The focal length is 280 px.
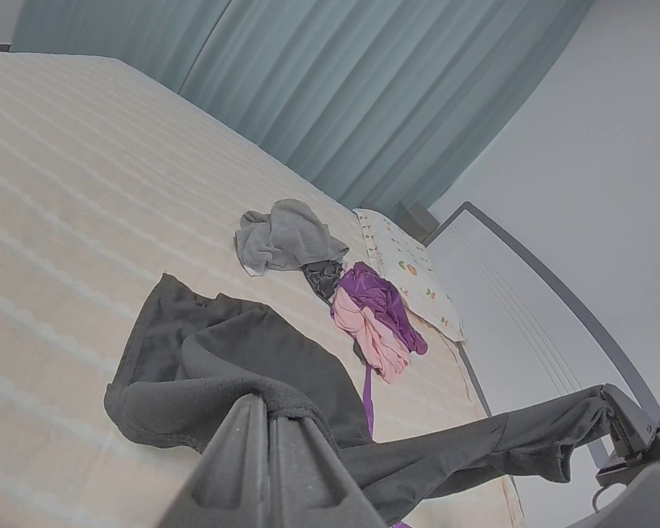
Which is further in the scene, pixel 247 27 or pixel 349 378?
pixel 247 27

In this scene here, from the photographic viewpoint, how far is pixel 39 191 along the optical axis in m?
0.272

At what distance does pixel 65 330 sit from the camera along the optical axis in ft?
0.693

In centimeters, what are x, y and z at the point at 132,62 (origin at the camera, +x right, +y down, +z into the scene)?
(-114.3, -125.1, 117.9)

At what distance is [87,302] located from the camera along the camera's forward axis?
25.0 cm

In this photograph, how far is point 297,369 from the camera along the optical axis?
1.376 ft

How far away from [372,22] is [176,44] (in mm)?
1112

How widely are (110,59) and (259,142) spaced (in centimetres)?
94.9

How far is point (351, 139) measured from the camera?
5.168 ft

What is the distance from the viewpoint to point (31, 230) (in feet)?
0.771

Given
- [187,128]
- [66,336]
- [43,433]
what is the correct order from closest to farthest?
[43,433] → [66,336] → [187,128]

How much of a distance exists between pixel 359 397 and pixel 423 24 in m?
1.786

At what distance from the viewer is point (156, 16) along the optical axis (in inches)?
41.63

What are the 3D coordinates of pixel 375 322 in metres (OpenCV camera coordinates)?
(0.100, 0.126, 0.606)

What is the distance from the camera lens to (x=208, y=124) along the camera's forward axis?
101.7 cm

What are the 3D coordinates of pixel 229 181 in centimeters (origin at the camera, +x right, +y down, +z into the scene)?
(-28.3, -24.1, 75.0)

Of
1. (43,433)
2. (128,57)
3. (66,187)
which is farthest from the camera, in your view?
(128,57)

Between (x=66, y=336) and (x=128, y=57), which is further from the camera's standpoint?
(x=128, y=57)

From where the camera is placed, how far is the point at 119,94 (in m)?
0.678

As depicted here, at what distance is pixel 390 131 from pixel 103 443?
1770mm

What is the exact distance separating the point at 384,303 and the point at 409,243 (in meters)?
0.823

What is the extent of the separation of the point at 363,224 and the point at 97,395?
1.251 m

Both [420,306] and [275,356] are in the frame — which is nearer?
[275,356]
